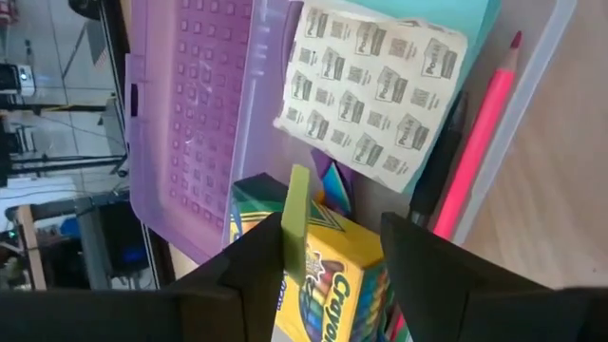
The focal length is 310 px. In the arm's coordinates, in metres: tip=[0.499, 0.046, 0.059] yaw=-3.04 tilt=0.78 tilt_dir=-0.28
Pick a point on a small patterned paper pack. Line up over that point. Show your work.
Small patterned paper pack: pixel (374, 95)
Going straight down, the gripper lands at: (334, 227)
Error right in the image: about 0.000 m
Error up in the image: about 0.049 m
Image right, in the arm's axes = (cos(yaw), sin(yaw)) = (cos(-3.04), sin(-3.04)) = (-0.995, -0.101)
Image up, in the arm's axes = (-sin(yaw), cos(yaw)) = (0.101, -0.995)
Move = error right * image right + error up * image up = 0.000 * (-0.995, -0.101) + 0.049 * (0.101, -0.995) = (0.005, -0.049) m
Goal = tip + move = (0.499, 0.046) + (0.005, -0.049) = (0.504, -0.003) m
Length of the move = sqrt(0.005^2 + (-0.049)^2) = 0.049 m
Lined up already (within 0.02 m)? 0.049 >= 0.02, so no
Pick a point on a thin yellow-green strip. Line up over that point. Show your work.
Thin yellow-green strip: pixel (296, 223)
Going straight down, the gripper lands at: (334, 227)
Error right in the image: about 0.002 m
Error up in the image: about 0.006 m
Image right, in the arm's axes = (cos(yaw), sin(yaw)) = (cos(-3.04), sin(-3.04)) = (-0.995, -0.101)
Image up, in the arm's axes = (-sin(yaw), cos(yaw)) = (0.101, -0.995)
Move = error right * image right + error up * image up = 0.002 * (-0.995, -0.101) + 0.006 * (0.101, -0.995) = (-0.001, -0.006) m
Goal = tip + move = (0.499, 0.046) + (-0.001, -0.006) = (0.498, 0.040) m
Length of the move = sqrt((-0.001)^2 + (-0.006)^2) = 0.006 m
Lined up already (within 0.02 m)? 0.006 < 0.02, so yes
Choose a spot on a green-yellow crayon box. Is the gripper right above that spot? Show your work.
Green-yellow crayon box: pixel (327, 284)
Going straight down, the gripper lands at: (334, 227)
Error right in the image: about -0.021 m
Error up in the image: about -0.034 m
Image right, in the arm's axes = (cos(yaw), sin(yaw)) = (cos(-3.04), sin(-3.04)) = (-0.995, -0.101)
Image up, in the arm's axes = (-sin(yaw), cos(yaw)) = (0.101, -0.995)
Move = error right * image right + error up * image up = -0.021 * (-0.995, -0.101) + (-0.034) * (0.101, -0.995) = (0.017, 0.036) m
Goal = tip + move = (0.499, 0.046) + (0.017, 0.036) = (0.516, 0.082) m
Length of the move = sqrt(0.017^2 + 0.036^2) = 0.040 m
Lined up (within 0.02 m)? 0.040 >= 0.02, so no
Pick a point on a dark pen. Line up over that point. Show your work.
Dark pen: pixel (439, 162)
Going straight down, the gripper lands at: (334, 227)
Error right in the image: about 0.018 m
Error up in the image: about 0.022 m
Image right, in the arm's axes = (cos(yaw), sin(yaw)) = (cos(-3.04), sin(-3.04)) = (-0.995, -0.101)
Image up, in the arm's axes = (-sin(yaw), cos(yaw)) = (0.101, -0.995)
Move = error right * image right + error up * image up = 0.018 * (-0.995, -0.101) + 0.022 * (0.101, -0.995) = (-0.016, -0.024) m
Goal = tip + move = (0.499, 0.046) + (-0.016, -0.024) = (0.483, 0.022) m
Length of the move = sqrt((-0.016)^2 + (-0.024)^2) = 0.029 m
Lined up already (within 0.02 m)? 0.029 >= 0.02, so no
